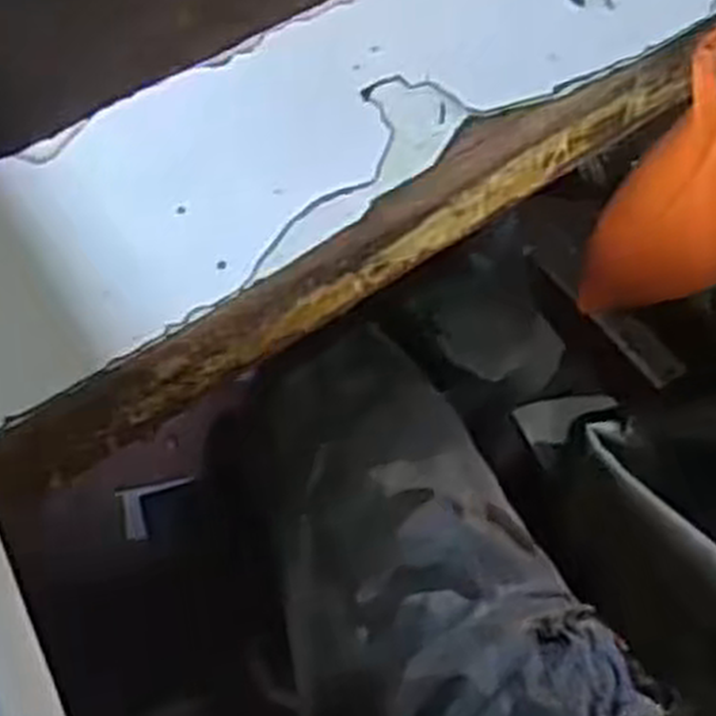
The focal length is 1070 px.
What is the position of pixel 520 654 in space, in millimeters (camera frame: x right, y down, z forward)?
(75, 138, 495)

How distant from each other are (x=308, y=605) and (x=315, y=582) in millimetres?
13

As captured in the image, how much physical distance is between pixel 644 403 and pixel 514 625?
0.682 metres

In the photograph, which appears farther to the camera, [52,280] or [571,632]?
[571,632]

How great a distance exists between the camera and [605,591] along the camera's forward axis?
0.921 m

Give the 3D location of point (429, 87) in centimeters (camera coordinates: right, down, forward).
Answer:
(2.8, -10.6, 41.9)

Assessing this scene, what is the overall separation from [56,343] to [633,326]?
86.7cm

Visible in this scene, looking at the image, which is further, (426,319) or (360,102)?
(426,319)

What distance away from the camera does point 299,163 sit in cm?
39.7

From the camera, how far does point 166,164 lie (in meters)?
0.397

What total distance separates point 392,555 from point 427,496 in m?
0.033

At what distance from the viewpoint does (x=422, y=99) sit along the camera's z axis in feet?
1.365

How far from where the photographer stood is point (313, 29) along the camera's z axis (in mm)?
430

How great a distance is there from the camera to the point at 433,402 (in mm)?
573

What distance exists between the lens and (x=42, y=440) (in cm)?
35.7

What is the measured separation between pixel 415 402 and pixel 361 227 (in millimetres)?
178

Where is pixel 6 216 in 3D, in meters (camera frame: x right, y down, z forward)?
(-0.123, -0.050, 0.380)

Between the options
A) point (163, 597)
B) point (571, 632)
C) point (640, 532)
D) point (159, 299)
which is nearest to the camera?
point (159, 299)

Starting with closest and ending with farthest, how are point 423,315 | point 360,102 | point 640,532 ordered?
point 360,102 → point 423,315 → point 640,532

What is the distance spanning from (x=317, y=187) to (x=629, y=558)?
591 millimetres

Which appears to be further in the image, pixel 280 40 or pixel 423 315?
pixel 423 315

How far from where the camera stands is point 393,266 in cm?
41.3

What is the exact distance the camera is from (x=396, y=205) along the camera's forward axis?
396 millimetres
